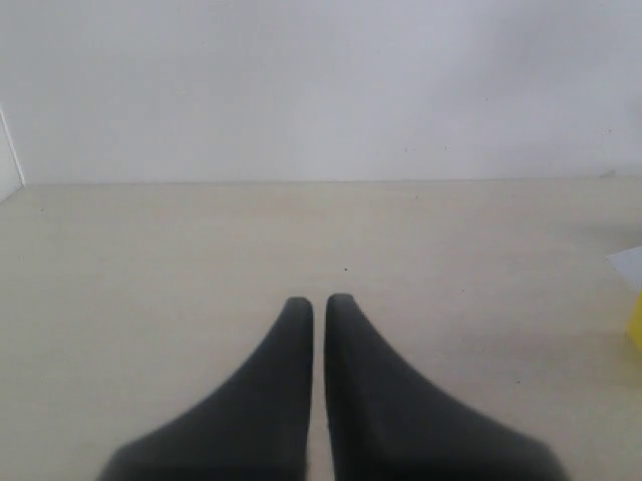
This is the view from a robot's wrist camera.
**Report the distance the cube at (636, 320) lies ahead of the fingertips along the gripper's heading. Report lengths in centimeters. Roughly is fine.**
26 centimeters

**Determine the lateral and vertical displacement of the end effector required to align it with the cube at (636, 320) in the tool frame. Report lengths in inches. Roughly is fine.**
10 inches to the right / 6 inches down

